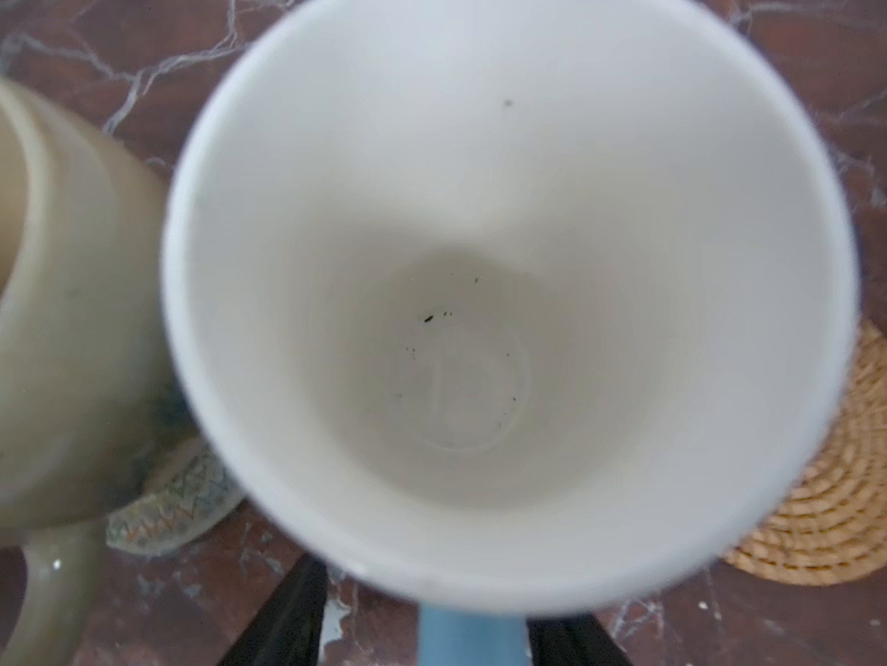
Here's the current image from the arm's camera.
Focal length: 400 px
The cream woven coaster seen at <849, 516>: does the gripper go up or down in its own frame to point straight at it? down
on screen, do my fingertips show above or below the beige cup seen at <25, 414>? below
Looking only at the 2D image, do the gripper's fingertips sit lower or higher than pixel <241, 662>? higher
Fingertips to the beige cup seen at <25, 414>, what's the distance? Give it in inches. around 3.3 inches
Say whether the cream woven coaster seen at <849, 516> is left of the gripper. nope
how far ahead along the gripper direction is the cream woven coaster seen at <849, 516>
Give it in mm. around 34 millimeters
